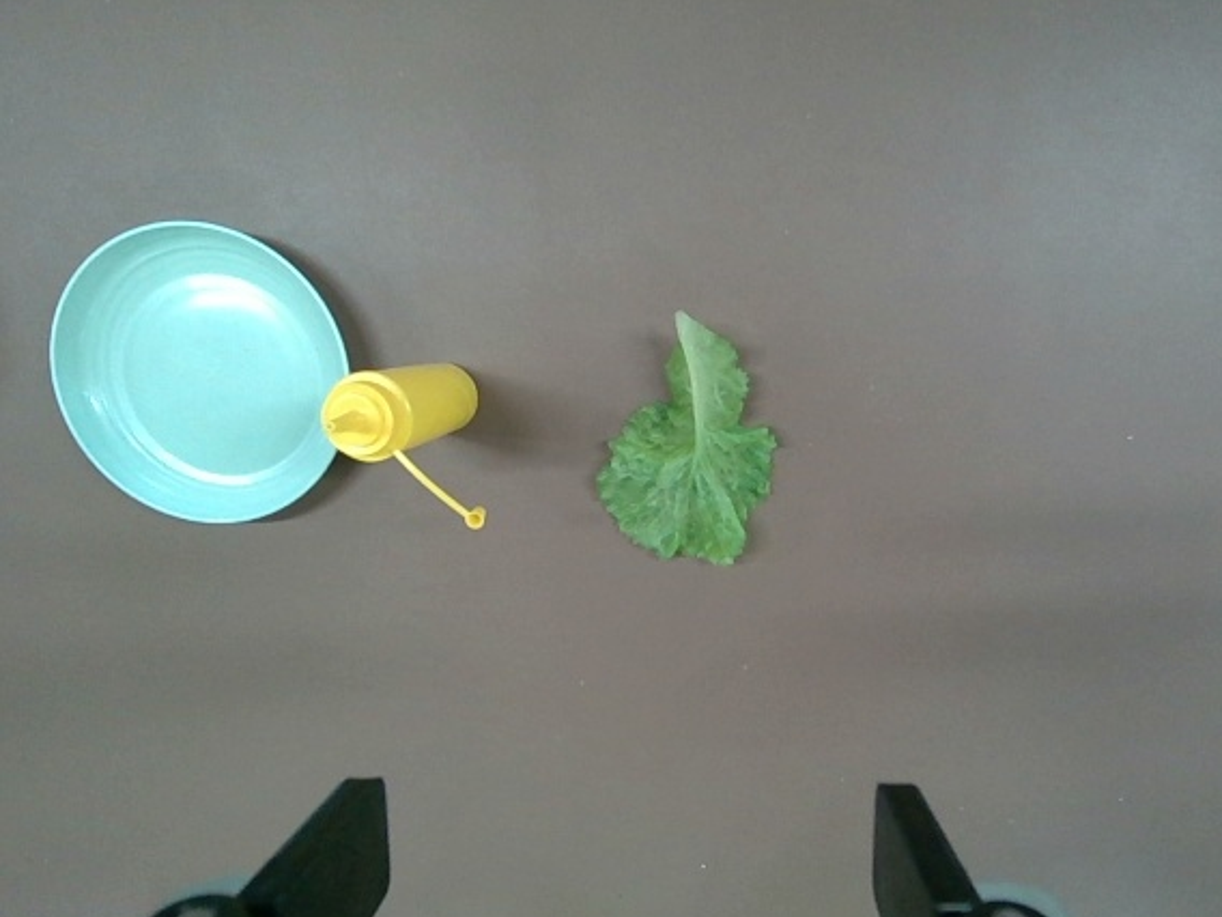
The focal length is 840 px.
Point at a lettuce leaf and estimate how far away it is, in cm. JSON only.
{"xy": [680, 485], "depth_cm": 57.1}
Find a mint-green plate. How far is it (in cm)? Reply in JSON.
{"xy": [199, 351], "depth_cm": 56.5}
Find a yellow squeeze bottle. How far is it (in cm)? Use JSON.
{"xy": [384, 412], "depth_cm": 43.0}
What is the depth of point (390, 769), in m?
0.63
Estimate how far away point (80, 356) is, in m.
0.56
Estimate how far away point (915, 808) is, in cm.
13.6
